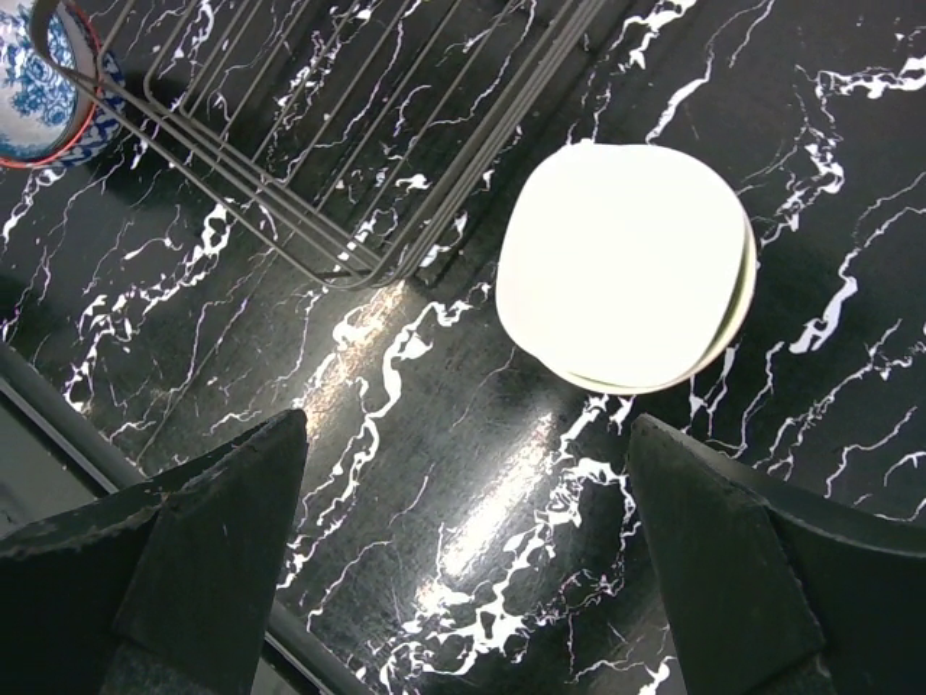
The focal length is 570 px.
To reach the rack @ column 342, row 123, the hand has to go left.
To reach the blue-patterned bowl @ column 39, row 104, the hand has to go left.
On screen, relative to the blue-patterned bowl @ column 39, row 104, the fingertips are lower.
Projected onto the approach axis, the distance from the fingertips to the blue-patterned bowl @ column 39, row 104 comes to 30.0 cm.
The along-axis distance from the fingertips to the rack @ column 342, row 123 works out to 28.9 cm.
